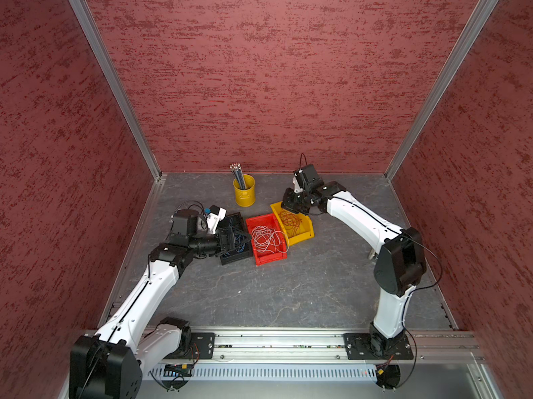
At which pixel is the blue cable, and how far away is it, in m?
(238, 238), 0.949 m
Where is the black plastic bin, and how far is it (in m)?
(242, 242), 0.697 m
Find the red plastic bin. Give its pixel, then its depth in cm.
(269, 243), 97.2 cm
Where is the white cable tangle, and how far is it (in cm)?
(277, 278), 89.8 cm
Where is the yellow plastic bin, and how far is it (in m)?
(298, 227), 1.037 m
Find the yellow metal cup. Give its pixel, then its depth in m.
(247, 197), 1.044 m
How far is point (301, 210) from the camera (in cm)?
78.7
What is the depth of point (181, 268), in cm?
58.3
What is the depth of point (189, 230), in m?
0.63
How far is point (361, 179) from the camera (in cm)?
123.3
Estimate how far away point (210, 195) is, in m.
1.14
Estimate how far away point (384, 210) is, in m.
1.11
